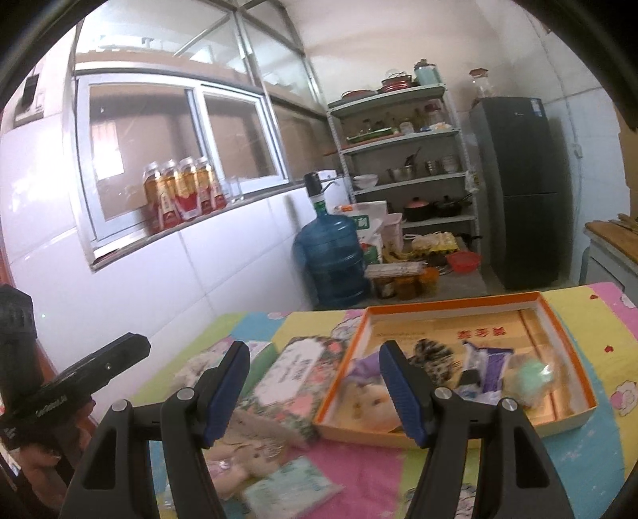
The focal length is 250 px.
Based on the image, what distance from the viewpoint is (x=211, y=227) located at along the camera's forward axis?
0.668 meters

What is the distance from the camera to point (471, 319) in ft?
1.046

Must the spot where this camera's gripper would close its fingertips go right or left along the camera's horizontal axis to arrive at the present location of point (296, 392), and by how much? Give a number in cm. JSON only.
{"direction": "left", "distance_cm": 2.1}

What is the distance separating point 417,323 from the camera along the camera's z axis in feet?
1.190

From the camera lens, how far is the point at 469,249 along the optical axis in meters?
1.740

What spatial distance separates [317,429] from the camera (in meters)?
0.218

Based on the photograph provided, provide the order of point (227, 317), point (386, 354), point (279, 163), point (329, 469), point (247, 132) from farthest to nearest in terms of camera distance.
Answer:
point (279, 163) > point (247, 132) > point (227, 317) > point (329, 469) > point (386, 354)

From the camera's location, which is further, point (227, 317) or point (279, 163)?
point (279, 163)

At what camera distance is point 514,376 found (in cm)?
16.2

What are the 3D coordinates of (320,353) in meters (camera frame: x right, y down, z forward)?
(0.006, 0.090, 0.286)

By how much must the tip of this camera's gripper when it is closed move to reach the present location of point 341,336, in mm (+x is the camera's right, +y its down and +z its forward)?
(41, 61, 274)

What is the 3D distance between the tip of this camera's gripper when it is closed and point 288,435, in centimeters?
14.7

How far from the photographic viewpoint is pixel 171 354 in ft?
1.640

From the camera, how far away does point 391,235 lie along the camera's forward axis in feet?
4.585

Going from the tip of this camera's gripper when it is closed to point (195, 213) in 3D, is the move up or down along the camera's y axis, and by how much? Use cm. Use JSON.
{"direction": "up", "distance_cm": 21.9}

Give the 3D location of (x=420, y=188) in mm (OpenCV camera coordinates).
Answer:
(928, -804, 1930)

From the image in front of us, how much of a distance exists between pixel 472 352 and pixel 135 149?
891 millimetres

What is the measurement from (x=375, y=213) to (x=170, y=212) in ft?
3.529

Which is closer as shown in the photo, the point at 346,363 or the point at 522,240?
the point at 346,363

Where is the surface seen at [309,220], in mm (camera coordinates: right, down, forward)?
(-33, -298, 1241)

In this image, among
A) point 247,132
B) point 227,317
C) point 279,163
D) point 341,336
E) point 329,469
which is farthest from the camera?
point 279,163

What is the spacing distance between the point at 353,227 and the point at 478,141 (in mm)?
1590

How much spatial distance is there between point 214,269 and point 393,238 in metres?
1.080

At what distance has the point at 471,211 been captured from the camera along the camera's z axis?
1.579 m

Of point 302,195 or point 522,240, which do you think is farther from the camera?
point 522,240

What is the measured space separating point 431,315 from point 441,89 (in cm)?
196.2

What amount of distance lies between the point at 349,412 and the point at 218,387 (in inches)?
8.56
